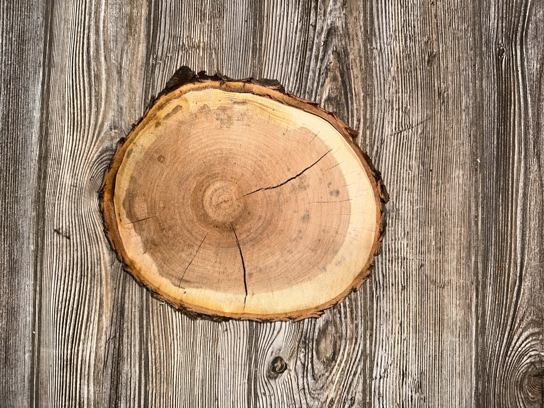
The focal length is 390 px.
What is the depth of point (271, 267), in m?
0.350
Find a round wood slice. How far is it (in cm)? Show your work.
Pixel: (242, 202)
Opposite edges: (112, 160), (380, 241)
Apparent span = √((380 - 112)² + (241 - 160)²) = 280 px
Physical span ≈ 24.5 cm
Depth = focal length · physical span / apparent span = 390 · 24.5 / 280 = 34.1 cm
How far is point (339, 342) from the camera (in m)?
0.426
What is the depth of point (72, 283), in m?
0.415
